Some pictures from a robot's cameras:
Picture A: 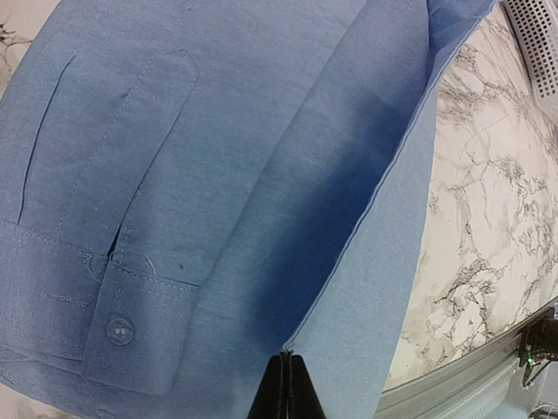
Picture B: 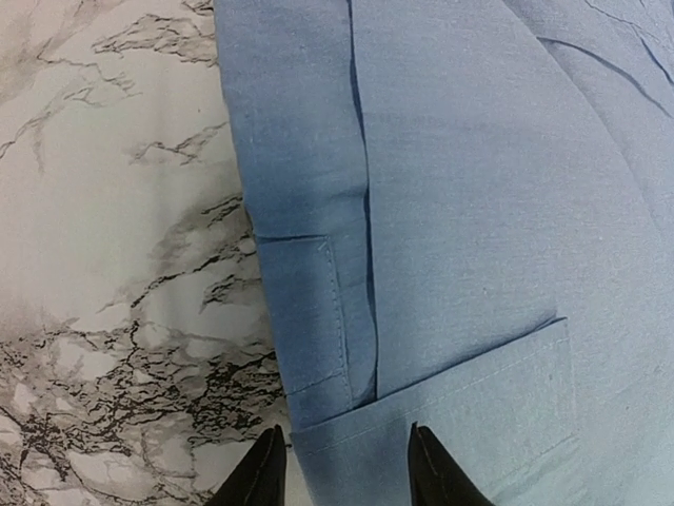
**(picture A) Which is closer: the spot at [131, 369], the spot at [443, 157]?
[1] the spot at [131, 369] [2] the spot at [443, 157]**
[1]

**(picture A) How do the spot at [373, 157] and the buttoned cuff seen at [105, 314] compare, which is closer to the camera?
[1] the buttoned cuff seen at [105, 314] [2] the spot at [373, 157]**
[1]

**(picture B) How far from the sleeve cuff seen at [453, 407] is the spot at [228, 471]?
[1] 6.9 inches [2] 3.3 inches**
[2]

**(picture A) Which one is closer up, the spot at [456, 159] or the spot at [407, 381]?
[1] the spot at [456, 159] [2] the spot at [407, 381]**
[2]

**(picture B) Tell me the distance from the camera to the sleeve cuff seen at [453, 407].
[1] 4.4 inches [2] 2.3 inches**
[1]

